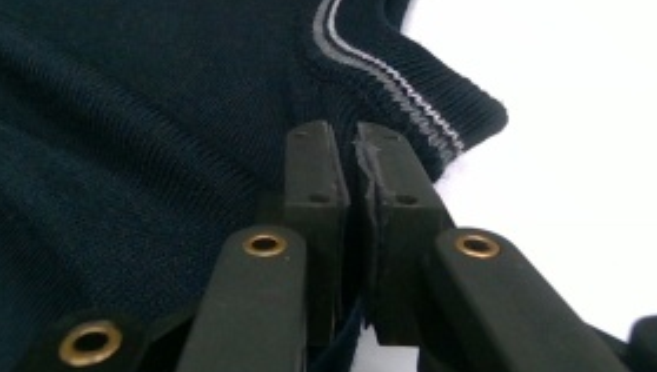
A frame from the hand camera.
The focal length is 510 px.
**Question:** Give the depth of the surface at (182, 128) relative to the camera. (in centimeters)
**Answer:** Approx. 16.2 cm.

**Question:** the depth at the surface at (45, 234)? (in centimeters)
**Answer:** Approx. 14.2 cm.

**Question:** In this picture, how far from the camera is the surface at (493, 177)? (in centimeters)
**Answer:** Approx. 16.5 cm.

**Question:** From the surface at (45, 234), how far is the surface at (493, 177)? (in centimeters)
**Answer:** Approx. 13.5 cm.

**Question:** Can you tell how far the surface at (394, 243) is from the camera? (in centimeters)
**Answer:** Approx. 8.2 cm.

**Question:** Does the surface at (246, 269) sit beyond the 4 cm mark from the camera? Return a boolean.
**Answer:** True

